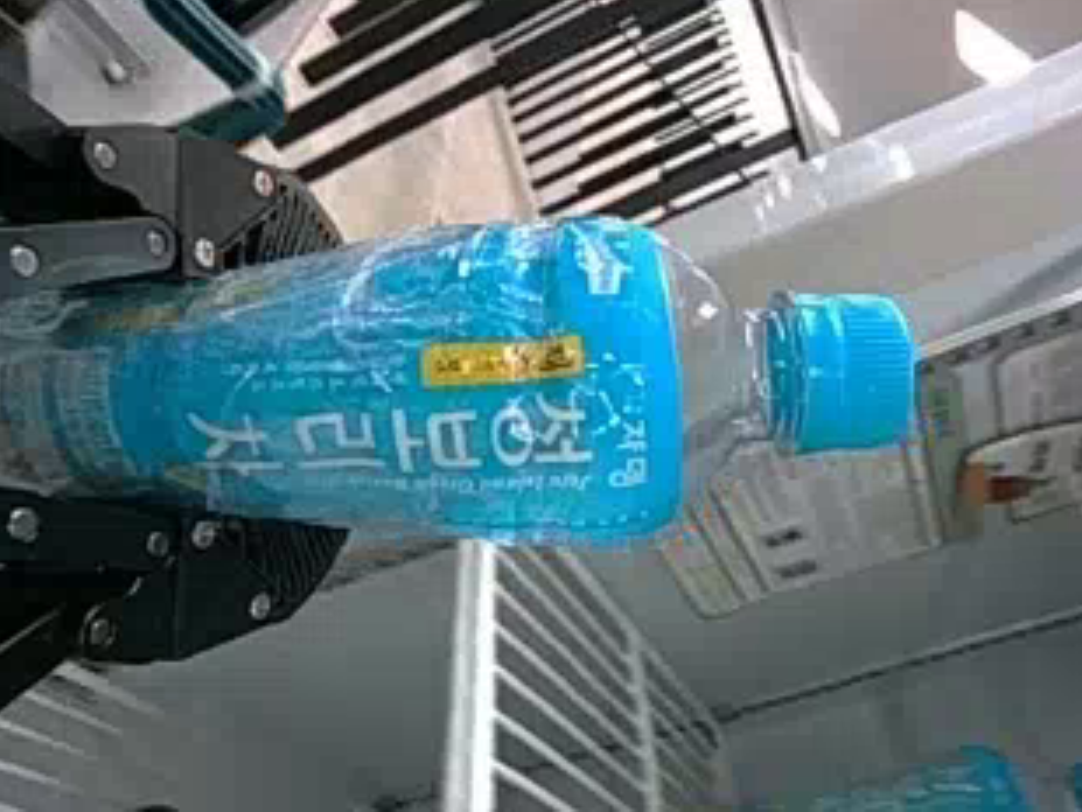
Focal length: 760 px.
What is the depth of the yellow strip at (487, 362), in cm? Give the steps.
True size ≈ 2.3 cm
Edges: (421, 366), (582, 357)
Size in the image = √((582 − 421)² + (366 − 357)²) = 161 px
Distance = focal length × true size / size in the image = 760 × 2.3 / 161 = 10.9 cm
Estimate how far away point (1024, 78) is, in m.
0.267
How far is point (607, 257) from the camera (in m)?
0.104
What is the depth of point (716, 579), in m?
0.423
